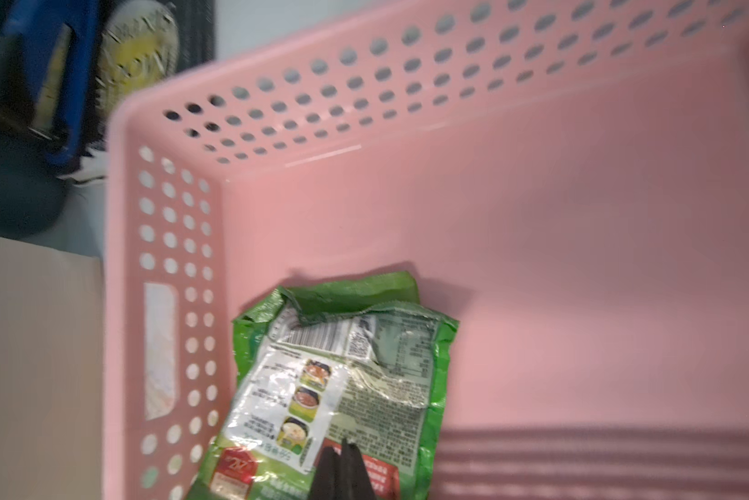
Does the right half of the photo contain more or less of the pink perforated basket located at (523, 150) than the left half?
More.

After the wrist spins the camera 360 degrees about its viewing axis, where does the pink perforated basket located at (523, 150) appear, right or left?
Right.

